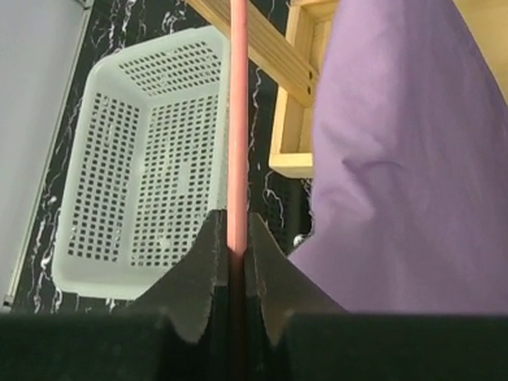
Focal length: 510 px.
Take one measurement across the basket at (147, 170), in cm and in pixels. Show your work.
True size ≈ 35.1 cm
Edges: (125, 298), (174, 34)
Apparent size = √((174 − 125)² + (298 − 34)²) = 269 px
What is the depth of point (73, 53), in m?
1.01
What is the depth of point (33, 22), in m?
1.01
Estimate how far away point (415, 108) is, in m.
0.23
